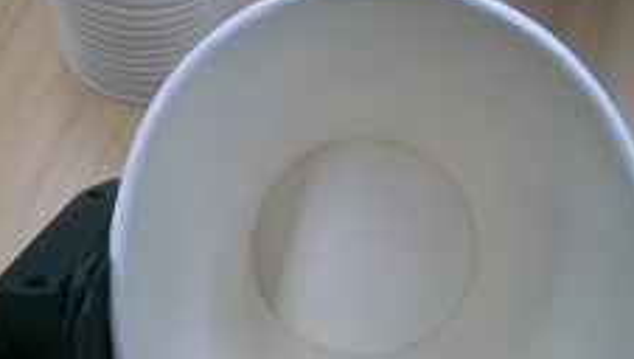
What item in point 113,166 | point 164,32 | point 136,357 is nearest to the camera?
point 136,357

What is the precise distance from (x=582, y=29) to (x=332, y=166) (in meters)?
0.252

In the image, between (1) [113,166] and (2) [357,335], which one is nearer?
(2) [357,335]

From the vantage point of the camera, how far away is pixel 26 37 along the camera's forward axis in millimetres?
253

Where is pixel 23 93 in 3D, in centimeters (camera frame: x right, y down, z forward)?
(-11.9, -3.5, 24.2)

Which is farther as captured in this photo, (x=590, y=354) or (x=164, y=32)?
(x=164, y=32)

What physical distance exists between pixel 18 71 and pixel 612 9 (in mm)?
292

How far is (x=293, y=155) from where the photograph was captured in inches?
4.34

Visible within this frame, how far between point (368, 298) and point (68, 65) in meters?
0.188

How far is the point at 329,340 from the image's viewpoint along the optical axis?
4.74 inches

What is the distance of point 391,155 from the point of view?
0.111 metres

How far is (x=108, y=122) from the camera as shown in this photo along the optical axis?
0.799 feet

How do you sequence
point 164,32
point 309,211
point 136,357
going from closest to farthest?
point 136,357, point 309,211, point 164,32

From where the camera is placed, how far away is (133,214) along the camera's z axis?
7.6 cm

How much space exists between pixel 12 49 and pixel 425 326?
0.215m

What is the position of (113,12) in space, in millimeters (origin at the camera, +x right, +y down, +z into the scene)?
(-68, -55, 202)

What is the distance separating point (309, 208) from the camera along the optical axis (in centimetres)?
11.7

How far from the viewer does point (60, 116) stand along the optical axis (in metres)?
0.241

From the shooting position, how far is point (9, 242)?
0.215 m

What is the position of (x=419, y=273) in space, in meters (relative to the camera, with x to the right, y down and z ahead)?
(0.019, 0.018, 0.116)

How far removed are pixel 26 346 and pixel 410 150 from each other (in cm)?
6.9

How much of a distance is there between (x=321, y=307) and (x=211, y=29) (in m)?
0.143
